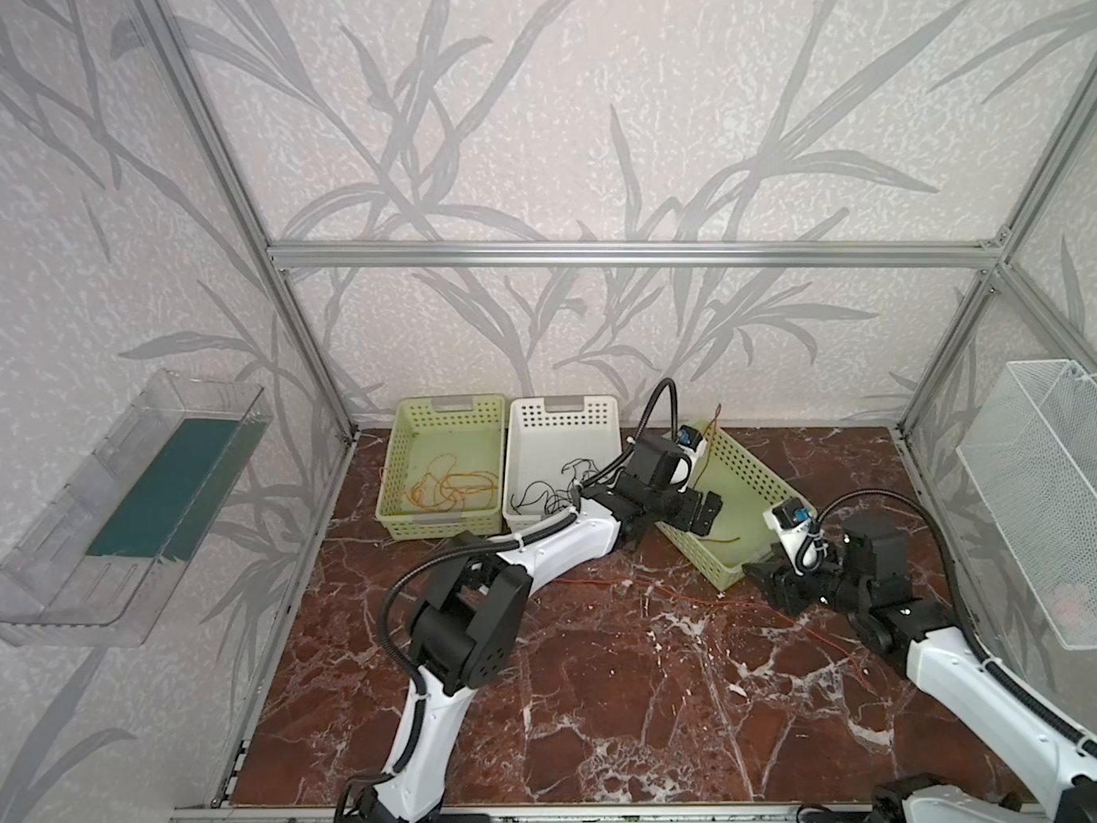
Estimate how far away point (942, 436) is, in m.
1.18
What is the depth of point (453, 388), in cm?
121.9
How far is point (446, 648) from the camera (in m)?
0.56
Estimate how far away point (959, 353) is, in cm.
110.0
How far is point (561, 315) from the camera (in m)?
1.08
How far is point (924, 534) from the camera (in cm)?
107.6
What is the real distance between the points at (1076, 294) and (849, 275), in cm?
32.1
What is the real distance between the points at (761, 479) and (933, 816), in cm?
58.6
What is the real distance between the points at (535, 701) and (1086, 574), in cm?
78.0
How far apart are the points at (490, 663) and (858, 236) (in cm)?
88.6
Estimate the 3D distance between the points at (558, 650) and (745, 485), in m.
0.47
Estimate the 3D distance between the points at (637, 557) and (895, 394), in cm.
66.2
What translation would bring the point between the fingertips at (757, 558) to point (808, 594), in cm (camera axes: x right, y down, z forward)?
3.6, 2.9, -10.9
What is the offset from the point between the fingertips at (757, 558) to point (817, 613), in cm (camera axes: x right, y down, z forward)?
12.9, 10.6, 11.5
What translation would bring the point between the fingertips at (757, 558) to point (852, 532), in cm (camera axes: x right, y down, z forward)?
5.8, -5.6, -18.7
